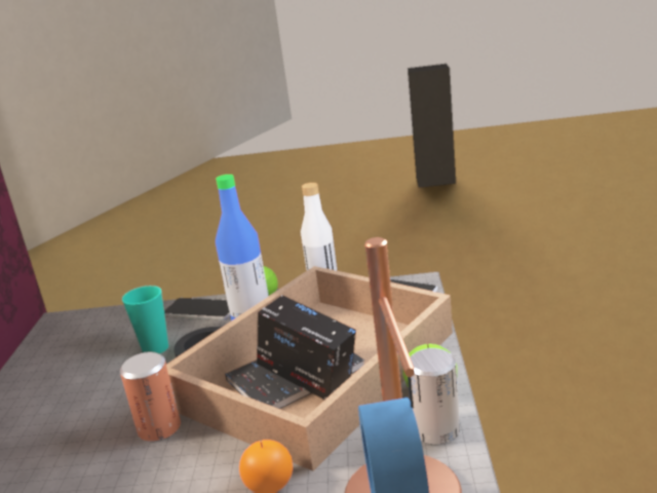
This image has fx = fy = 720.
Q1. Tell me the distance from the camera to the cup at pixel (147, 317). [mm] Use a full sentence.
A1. The cup at pixel (147, 317) has a depth from the camera of 1291 mm.

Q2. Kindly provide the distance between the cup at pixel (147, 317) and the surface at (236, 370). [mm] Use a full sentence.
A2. The actual distance between the cup at pixel (147, 317) and the surface at (236, 370) is close to 200 mm.

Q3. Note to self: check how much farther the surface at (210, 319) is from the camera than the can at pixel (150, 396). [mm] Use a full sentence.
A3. The depth gap between the can at pixel (150, 396) and the farther surface at (210, 319) is 367 mm.

